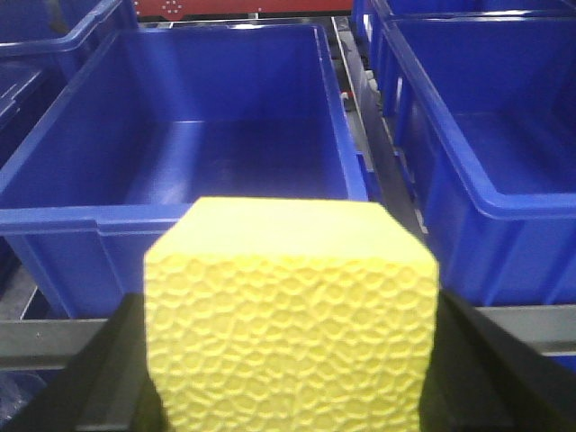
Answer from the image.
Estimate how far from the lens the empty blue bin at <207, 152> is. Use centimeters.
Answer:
76.1 centimeters
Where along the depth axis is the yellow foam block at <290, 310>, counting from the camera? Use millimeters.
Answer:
81 millimeters
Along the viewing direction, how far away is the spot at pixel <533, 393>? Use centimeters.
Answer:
6.8 centimeters
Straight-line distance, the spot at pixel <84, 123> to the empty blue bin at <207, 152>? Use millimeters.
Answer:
220 millimeters
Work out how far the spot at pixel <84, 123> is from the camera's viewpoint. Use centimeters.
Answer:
58.3 centimeters
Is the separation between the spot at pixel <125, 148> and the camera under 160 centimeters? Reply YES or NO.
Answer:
YES
